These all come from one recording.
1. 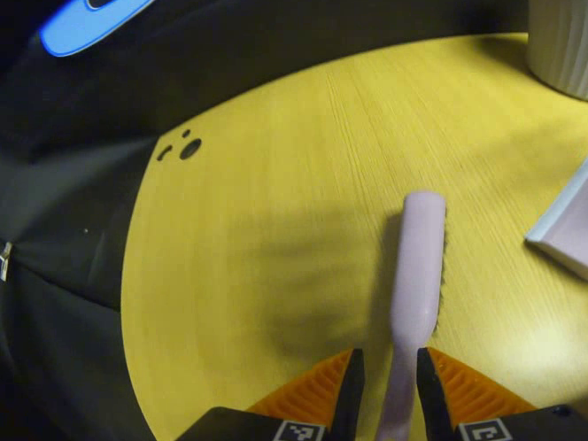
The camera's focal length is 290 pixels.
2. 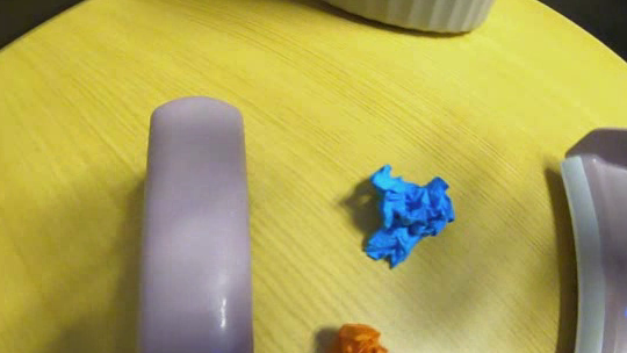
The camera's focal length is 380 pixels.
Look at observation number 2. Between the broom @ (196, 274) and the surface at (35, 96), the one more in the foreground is the broom @ (196, 274).
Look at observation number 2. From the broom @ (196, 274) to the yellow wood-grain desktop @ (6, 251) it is 13.3cm.
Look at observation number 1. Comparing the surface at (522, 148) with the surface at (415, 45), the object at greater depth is the surface at (415, 45).
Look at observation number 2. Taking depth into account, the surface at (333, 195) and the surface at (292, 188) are 2.1cm apart.
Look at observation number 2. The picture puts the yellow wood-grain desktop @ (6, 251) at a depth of 13.9cm.
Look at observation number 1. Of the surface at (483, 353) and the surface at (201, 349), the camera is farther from the surface at (201, 349).
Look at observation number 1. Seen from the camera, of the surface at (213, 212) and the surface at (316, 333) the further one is the surface at (213, 212).
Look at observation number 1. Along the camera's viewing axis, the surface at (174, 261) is 38.0cm out.
